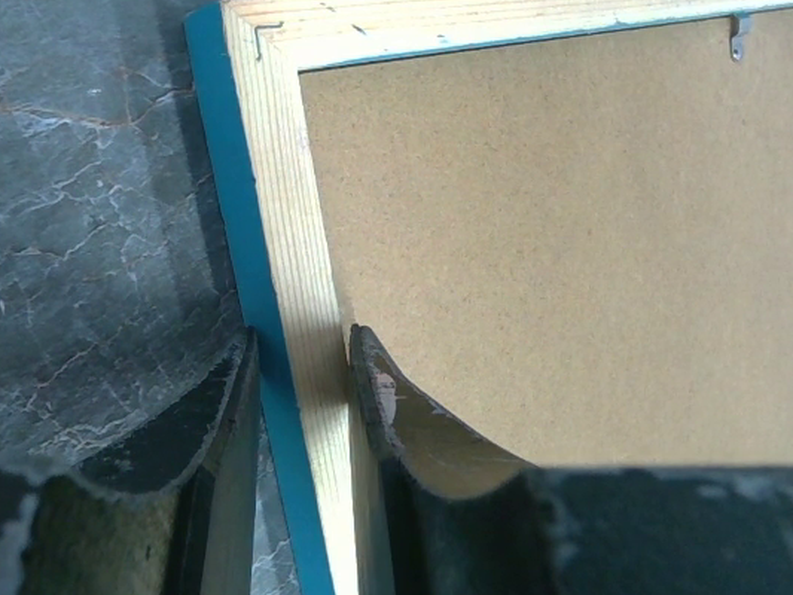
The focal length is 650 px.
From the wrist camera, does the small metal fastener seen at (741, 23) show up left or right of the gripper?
right
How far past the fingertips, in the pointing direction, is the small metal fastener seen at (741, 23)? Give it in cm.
13.4 cm
